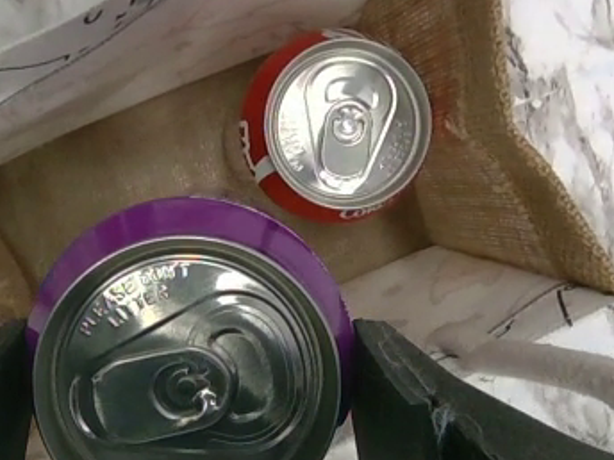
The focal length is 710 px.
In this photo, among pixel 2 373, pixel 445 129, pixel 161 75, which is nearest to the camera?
pixel 2 373

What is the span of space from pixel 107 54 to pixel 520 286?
6.10 inches

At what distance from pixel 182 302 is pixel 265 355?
17mm

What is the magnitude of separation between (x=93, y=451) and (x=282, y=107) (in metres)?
0.13

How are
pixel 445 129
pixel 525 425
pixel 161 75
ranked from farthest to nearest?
pixel 161 75
pixel 445 129
pixel 525 425

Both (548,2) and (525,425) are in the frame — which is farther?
(548,2)

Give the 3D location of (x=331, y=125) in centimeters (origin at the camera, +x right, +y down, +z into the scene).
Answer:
(0.7, -3.3, 22.6)

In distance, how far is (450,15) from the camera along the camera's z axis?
22.0 cm

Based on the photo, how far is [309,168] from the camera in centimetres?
22.7

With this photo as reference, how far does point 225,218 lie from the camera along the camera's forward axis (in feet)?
0.41

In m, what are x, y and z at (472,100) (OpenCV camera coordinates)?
(0.049, -0.039, 0.217)

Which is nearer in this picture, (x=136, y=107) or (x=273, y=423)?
(x=273, y=423)

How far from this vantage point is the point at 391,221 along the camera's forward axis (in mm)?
341

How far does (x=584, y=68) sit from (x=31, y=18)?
268mm

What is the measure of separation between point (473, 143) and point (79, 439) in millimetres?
154

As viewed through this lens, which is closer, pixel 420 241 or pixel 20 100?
pixel 20 100

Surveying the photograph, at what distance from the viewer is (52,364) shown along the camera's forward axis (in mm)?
117

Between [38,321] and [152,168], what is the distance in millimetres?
216

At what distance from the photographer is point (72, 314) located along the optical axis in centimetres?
11.6

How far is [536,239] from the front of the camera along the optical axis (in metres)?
0.23

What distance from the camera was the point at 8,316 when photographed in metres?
0.19

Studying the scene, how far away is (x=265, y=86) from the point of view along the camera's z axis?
8.85 inches

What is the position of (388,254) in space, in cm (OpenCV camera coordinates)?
(3.8, 1.2, 34.6)
